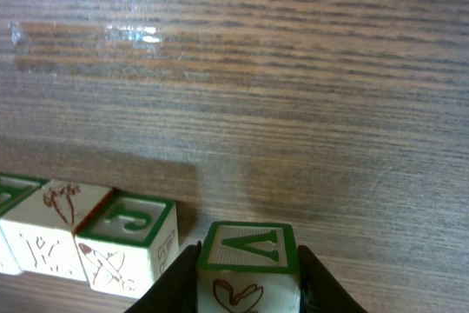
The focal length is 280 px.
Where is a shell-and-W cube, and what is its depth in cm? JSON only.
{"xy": [247, 263], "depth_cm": 8.1}
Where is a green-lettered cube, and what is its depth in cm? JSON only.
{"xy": [1, 189], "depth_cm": 12.2}
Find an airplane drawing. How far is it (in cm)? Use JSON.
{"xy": [108, 264], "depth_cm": 10.7}
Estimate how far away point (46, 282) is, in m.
0.170
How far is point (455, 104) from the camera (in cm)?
9.2
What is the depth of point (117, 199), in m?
0.124
